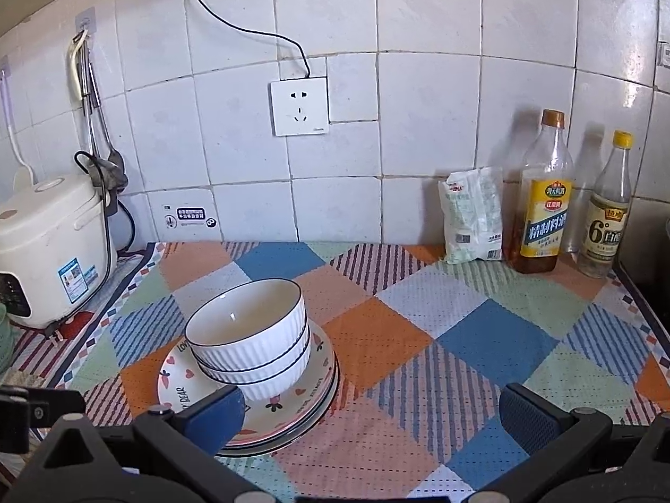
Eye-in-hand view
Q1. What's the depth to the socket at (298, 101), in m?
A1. It's about 0.553 meters away.

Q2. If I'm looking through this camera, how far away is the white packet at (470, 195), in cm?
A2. I'd estimate 59.4 centimeters.

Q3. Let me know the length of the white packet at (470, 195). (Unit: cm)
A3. It's about 14.1 centimeters long.

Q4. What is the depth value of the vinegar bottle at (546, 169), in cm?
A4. Close to 53.1 centimeters.

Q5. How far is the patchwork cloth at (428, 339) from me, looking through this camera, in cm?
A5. 50.4 centimeters, roughly.

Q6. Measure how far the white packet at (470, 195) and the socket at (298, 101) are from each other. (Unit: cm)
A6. approx 30.6 centimeters

